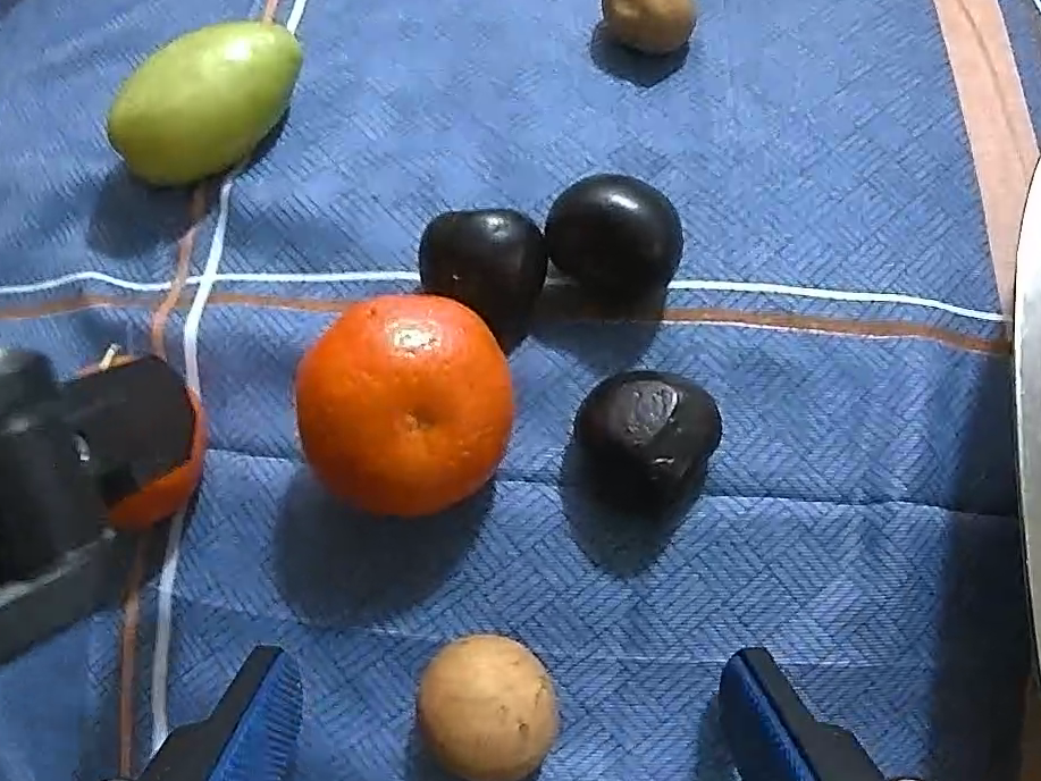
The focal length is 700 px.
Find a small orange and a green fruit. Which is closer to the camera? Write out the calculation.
Small orange: at (403, 395), depth ≈ 11.0 cm
Green fruit: at (201, 102), depth ≈ 13.7 cm
Depths: 11.0 < 13.7
Closer to the camera: small orange
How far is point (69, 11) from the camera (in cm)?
19.2
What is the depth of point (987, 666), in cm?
11.6
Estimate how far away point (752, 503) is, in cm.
13.0
